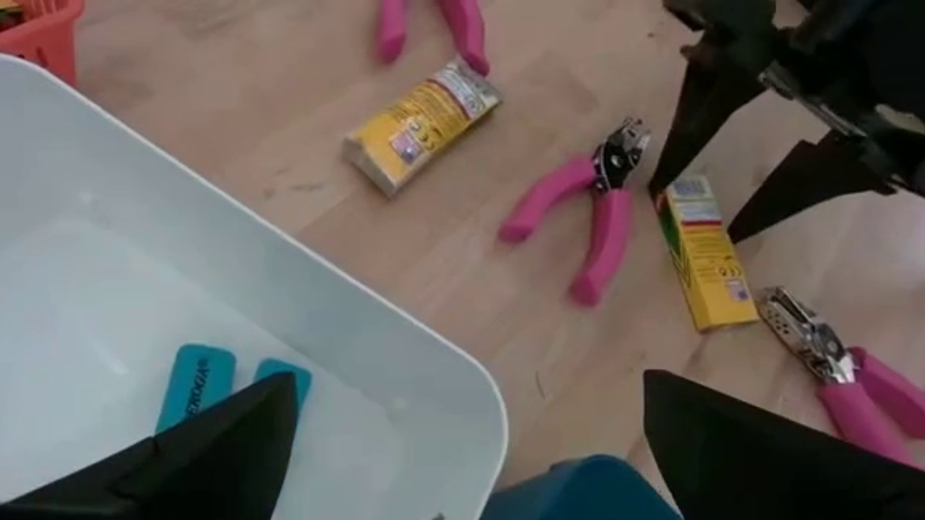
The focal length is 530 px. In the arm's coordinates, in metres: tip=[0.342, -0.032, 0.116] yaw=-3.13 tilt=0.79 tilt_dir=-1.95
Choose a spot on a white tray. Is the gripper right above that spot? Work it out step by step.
White tray: at (430, 389)
Going straight down, the gripper lands at: (337, 443)
Gap right in the image: about 0.021 m
Gap up in the image: about 0.015 m
Image right, in the arm's axes = (cos(yaw), sin(yaw)) = (cos(-3.13), sin(-3.13)) = (-1.000, -0.012)
Image up, in the arm's axes = (-sin(yaw), cos(yaw)) = (0.012, -1.000)
Move = gap right * image right + gap up * image up = 0.021 * (-1.000, -0.012) + 0.015 * (0.012, -1.000) = (-0.021, -0.015) m
Goal = tip + move = (0.342, -0.032) + (-0.021, -0.015) = (0.321, -0.047) m
Distance to move = sqrt((-0.021)^2 + (-0.015)^2) = 0.026 m
Lined up (within 0.02 m)? 0.026 >= 0.02, so no
